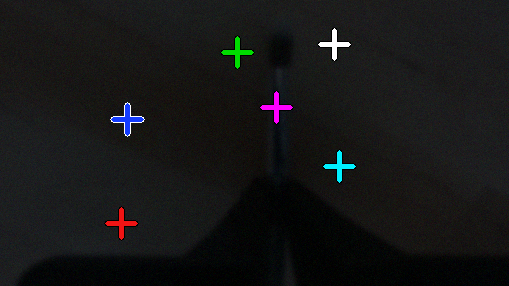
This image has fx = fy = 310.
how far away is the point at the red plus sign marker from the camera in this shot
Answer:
Around 10.0 centimetres
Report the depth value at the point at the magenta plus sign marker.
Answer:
Around 9.3 centimetres
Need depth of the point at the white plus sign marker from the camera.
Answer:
Around 8.9 centimetres
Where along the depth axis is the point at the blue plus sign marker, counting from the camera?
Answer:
Around 9.0 centimetres
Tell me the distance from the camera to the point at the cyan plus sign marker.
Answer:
Around 10.2 centimetres
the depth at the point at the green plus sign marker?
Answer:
Around 8.7 centimetres
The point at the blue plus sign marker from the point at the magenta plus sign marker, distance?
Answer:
Around 4.4 centimetres
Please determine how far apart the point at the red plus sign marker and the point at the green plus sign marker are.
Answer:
Around 6.6 centimetres
